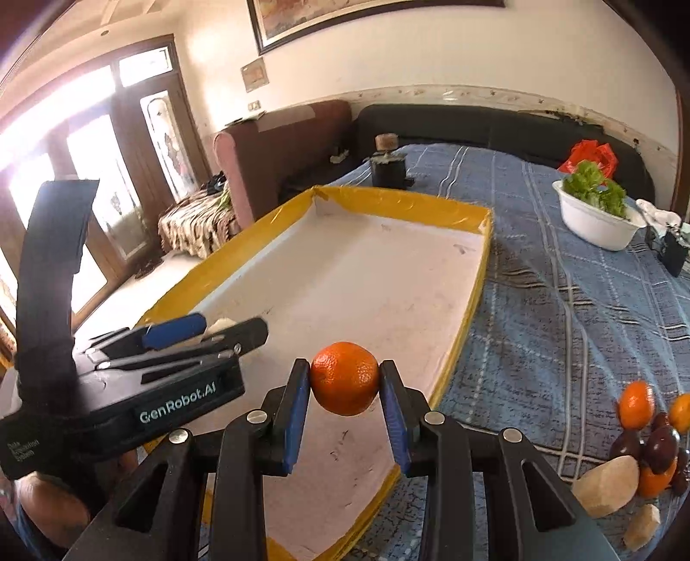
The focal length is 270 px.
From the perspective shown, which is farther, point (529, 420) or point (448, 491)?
point (529, 420)

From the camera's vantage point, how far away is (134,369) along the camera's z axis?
0.297ft

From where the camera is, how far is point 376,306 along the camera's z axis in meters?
0.210

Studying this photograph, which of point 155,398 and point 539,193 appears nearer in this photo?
point 155,398

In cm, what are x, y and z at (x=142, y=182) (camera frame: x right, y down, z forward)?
(-208.5, -122.3, 201.6)

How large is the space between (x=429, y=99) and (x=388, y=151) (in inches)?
54.45

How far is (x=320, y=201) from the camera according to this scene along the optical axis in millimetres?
335

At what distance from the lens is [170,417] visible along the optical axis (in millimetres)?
75

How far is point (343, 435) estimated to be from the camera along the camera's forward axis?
138mm

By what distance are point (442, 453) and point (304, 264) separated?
232 millimetres

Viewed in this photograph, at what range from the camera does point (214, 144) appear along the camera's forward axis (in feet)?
3.450

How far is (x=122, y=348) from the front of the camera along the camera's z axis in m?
0.124

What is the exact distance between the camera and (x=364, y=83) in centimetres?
135.4

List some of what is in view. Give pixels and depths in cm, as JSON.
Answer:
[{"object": "cork stopper", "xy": [387, 142], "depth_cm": 35.3}]

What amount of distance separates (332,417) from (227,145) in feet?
4.205

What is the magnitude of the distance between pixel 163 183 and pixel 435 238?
3.074 m

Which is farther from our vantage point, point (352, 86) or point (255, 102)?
point (255, 102)

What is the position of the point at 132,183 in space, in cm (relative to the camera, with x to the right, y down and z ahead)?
(-216.1, -118.8, 191.5)
